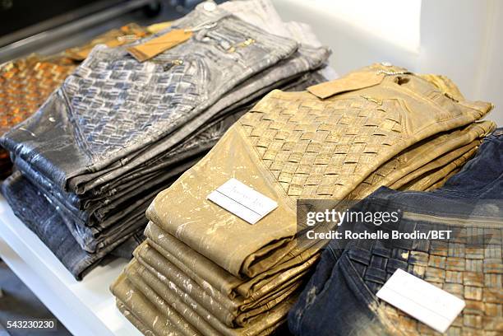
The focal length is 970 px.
How far does the camera sit from the stack of folded jeans at 285,170?
about 1.12 m
How far does the camera sit from the brown paper tag at 347,84?
about 1.23 m
How far does the camera sit from the surface at 144,141?
about 1.27 m
How far does the camera sit from the surface at 492,240?
about 0.99 m
How far does the camera sit from the surface at 300,64?
about 1.39 m
How far does the camera sit from the surface at 76,176?
about 1.23 m
I'd like to know the distance between the stack of folded jeans at 285,170 and the brown paper tag at 347,84.
about 0.17 m
Using depth, how far is the surface at 76,176 from the surface at 144,141?
about 0.10 m
